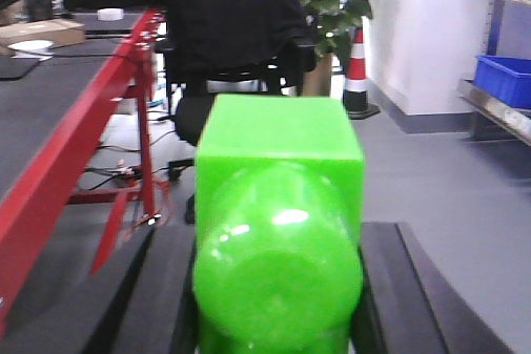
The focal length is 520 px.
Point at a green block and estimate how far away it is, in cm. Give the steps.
Position in the image: (280, 186)
Opposite edges: (196, 239), (359, 239)
Apparent size = 359 - 196 = 163 px
Real size ≈ 2.9 cm
Distance = focal length · real size / apparent size = 520 · 2.9 / 163 = 9.3 cm
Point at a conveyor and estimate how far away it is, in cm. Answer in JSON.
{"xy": [5, 133], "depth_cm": 98.4}
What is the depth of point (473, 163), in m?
2.54
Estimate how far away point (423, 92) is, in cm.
277.0
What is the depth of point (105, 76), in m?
1.30
